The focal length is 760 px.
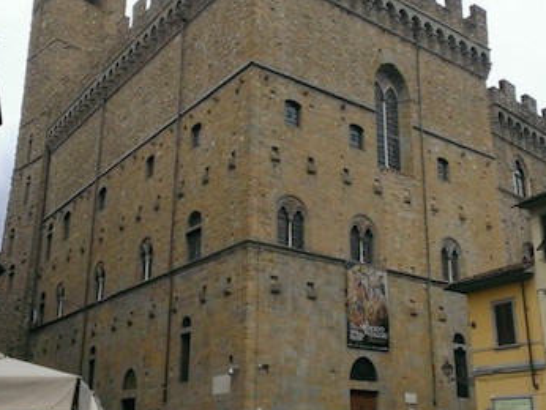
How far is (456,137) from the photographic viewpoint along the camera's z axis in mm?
31838

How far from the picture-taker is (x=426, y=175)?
97.7ft

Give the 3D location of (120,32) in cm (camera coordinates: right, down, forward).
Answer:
(-748, -850, 3711)

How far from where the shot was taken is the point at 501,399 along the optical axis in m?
22.0

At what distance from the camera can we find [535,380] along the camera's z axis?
21.1 meters

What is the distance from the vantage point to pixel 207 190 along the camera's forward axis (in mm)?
26449

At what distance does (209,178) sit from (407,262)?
782 centimetres

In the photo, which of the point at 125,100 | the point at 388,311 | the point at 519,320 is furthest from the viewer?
the point at 125,100

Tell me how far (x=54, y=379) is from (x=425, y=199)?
2353cm

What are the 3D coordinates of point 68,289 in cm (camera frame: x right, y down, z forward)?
(-978, 403, 3669)

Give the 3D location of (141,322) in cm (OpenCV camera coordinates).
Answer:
(-491, 438, 2859)

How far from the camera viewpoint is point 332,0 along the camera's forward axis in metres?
28.8

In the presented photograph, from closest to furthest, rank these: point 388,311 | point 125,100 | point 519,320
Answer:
point 519,320 < point 388,311 < point 125,100

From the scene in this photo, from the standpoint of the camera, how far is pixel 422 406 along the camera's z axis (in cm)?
2606

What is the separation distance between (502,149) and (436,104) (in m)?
6.20

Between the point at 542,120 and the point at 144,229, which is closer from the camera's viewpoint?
the point at 144,229

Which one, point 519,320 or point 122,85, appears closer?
point 519,320

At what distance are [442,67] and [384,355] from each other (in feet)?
44.5

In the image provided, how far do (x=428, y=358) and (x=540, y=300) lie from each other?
258 inches

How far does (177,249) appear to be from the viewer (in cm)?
2734

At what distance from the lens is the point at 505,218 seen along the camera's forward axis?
34374 mm

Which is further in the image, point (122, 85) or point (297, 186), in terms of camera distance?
point (122, 85)

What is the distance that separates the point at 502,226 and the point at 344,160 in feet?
33.2
